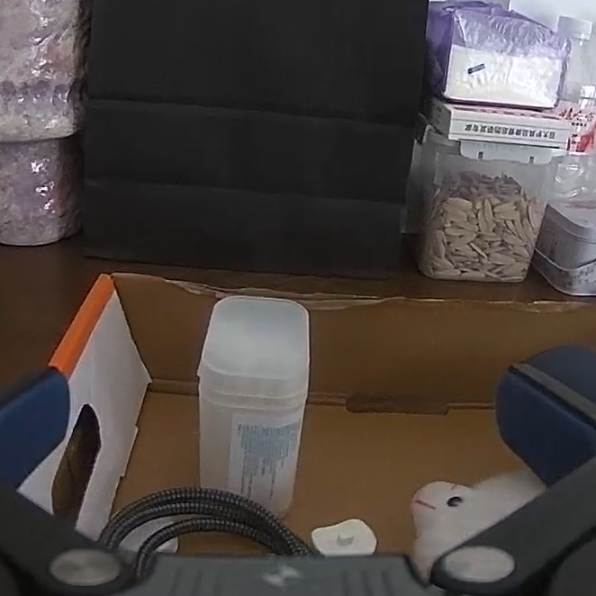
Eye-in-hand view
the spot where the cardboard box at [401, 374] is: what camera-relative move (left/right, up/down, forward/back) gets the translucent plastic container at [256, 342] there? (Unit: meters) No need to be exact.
Right: 0.08 meters; down: 0.04 meters; forward: 0.09 meters
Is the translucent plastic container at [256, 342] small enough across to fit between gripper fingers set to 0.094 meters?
Yes
